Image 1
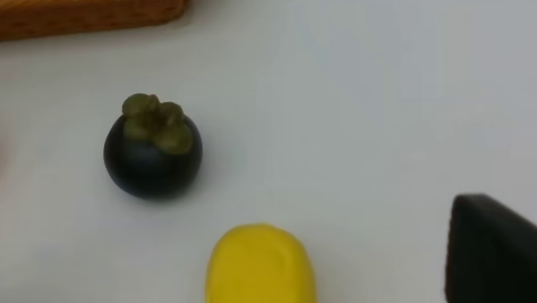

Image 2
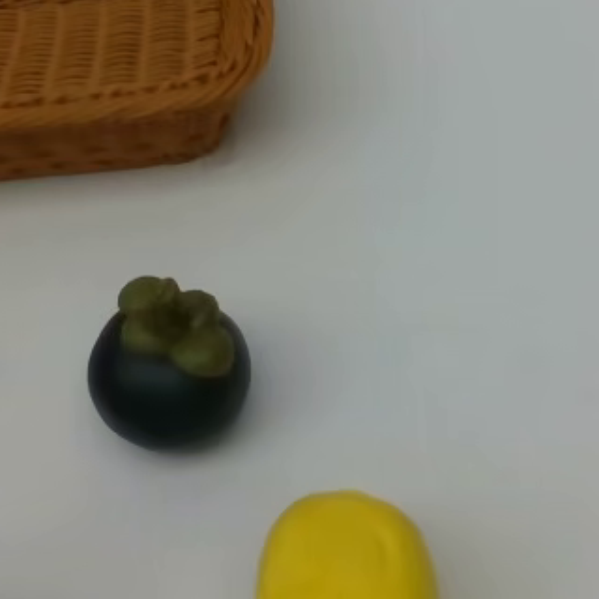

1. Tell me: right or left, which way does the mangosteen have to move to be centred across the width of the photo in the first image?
Right
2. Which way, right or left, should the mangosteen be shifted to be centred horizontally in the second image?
Right
